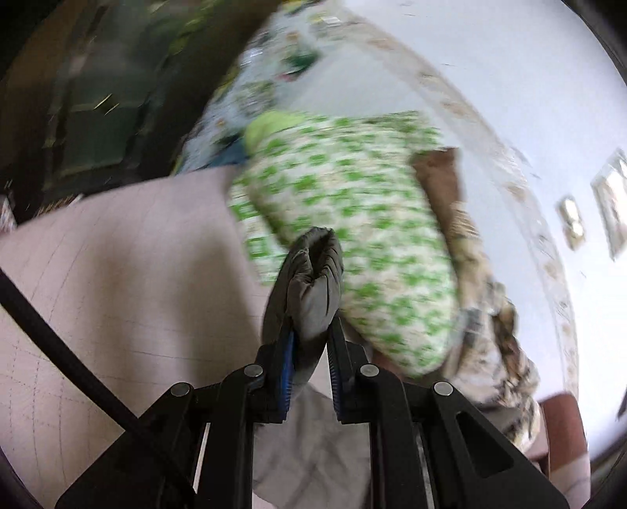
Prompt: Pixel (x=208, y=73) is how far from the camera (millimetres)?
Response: 431 millimetres, roughly.

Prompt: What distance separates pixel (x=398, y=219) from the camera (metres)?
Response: 0.346 metres or so.

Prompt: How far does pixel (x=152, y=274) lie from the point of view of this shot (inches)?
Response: I'd say 9.8 inches.

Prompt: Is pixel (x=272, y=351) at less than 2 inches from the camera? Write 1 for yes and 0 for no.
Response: 0

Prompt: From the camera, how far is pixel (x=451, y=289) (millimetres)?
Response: The depth is 343 millimetres.

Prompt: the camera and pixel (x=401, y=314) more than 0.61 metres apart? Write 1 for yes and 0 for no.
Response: 0

